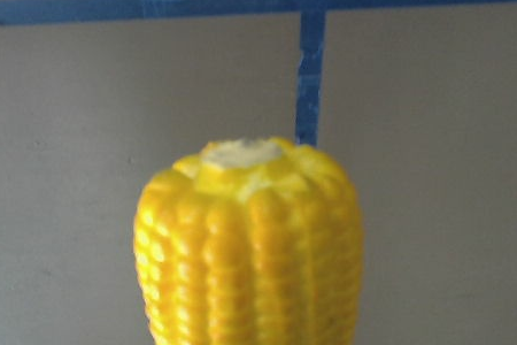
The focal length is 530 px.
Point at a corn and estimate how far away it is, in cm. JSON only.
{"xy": [247, 229], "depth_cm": 10.7}
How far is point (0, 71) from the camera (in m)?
0.22
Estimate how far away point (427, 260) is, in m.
0.27
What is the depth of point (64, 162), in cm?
23.6
